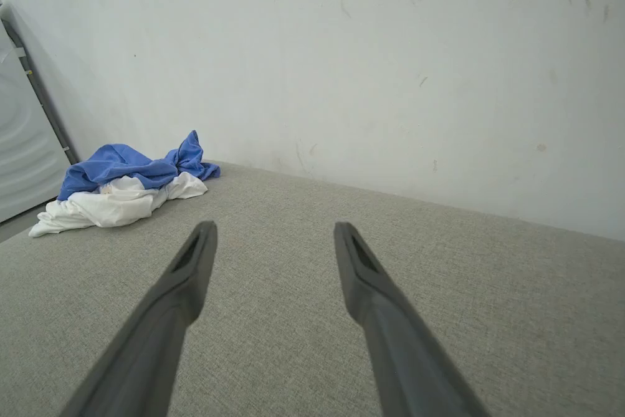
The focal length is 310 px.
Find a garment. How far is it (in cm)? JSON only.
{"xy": [94, 169], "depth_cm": 41.1}
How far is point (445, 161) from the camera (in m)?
0.464
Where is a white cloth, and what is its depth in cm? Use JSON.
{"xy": [124, 202], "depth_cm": 38.6}
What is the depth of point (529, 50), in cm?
34.3
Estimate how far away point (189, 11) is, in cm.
65.1
